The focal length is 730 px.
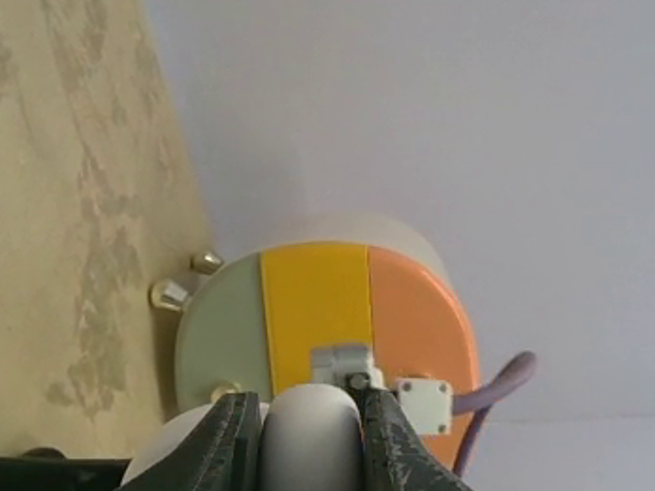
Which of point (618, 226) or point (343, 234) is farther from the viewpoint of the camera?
point (618, 226)

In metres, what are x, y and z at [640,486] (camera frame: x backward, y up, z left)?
(-0.964, -0.327, -0.427)

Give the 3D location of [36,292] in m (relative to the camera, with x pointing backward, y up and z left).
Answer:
(-0.408, -0.026, 0.161)

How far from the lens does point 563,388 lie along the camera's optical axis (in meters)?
1.003

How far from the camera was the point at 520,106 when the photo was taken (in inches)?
27.57

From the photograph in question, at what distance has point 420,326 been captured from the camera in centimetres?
55.1

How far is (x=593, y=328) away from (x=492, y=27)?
17.48 inches

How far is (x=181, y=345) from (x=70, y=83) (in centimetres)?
21.1

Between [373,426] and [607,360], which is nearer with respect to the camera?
[373,426]

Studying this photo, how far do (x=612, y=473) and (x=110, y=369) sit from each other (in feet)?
2.496

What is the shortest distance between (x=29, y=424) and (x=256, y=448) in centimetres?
30.6

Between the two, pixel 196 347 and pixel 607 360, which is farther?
pixel 607 360

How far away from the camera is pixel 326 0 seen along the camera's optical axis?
2.090 feet

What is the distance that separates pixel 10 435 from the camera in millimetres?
371

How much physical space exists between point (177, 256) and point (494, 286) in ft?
1.284

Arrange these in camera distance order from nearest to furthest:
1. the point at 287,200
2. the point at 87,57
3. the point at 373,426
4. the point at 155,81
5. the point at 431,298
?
the point at 373,426
the point at 87,57
the point at 431,298
the point at 155,81
the point at 287,200

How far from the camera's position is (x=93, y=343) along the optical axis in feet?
1.561

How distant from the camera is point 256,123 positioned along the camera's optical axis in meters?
0.723

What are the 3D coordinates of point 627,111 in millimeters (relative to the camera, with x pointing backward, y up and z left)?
(-703, 129, -290)

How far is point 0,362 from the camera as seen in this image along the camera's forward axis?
36.9 cm

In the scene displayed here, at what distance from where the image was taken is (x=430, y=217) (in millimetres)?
798

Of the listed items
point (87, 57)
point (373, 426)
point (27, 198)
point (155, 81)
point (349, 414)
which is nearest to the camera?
point (373, 426)

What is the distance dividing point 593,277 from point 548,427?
0.298m
